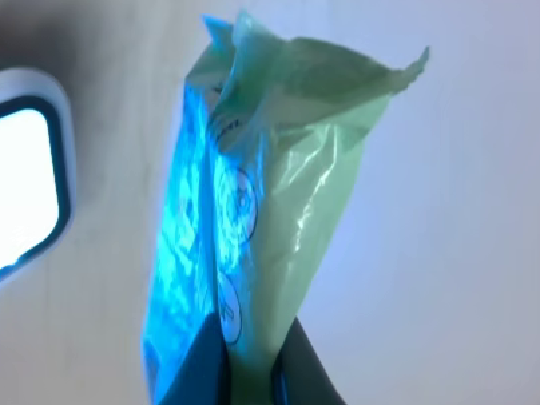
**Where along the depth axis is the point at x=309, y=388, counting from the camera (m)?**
~0.063 metres

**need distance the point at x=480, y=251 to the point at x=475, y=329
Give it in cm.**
~4.7 centimetres

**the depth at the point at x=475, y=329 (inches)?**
~9.2 inches

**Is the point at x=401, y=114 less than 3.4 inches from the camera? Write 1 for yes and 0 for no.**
0

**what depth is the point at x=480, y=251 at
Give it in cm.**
~21.5 centimetres

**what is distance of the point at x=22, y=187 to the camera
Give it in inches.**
~5.9 inches

